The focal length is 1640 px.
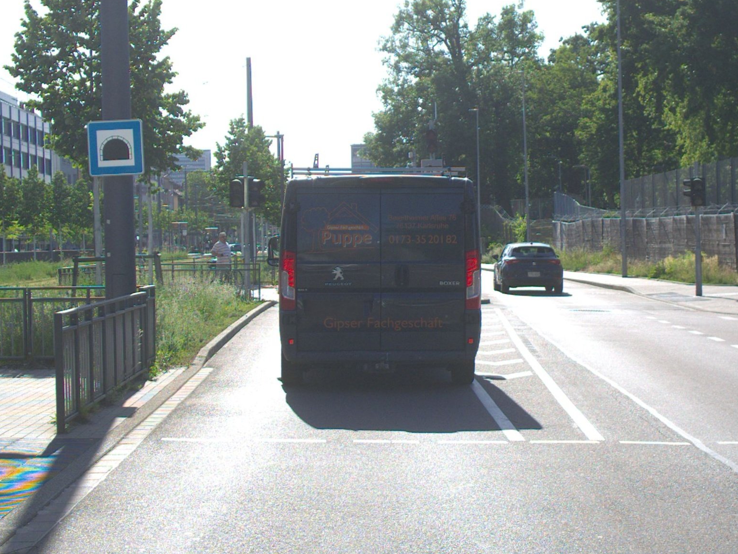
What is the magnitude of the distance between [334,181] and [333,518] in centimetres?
927

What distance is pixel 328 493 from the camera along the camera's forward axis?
1014 centimetres

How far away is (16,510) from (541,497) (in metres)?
3.13

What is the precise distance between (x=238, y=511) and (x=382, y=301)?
21.0ft

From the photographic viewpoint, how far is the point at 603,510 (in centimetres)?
956

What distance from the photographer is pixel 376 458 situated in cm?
1176

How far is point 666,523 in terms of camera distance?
9.16 meters

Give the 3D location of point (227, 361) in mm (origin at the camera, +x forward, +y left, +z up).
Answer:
(20661, 1773, -1054)

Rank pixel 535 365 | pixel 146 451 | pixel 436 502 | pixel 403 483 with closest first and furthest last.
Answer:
pixel 436 502, pixel 403 483, pixel 146 451, pixel 535 365

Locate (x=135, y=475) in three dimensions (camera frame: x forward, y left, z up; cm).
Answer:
(1076, 153, -129)

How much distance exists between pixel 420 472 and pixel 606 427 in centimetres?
297

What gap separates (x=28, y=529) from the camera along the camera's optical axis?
8.76 meters

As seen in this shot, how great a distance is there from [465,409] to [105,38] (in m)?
15.0

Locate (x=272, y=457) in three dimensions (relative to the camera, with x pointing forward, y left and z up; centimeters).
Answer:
(1169, 69, -128)

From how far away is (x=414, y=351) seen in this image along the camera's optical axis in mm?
15854

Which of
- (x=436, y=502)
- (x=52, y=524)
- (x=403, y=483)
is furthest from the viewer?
(x=403, y=483)

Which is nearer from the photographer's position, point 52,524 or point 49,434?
point 52,524

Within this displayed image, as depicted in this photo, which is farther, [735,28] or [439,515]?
[735,28]

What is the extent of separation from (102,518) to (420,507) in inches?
72.8

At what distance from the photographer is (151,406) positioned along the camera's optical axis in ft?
49.8

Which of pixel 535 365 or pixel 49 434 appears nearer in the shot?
pixel 49 434

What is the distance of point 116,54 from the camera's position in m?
28.7

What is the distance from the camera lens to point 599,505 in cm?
970
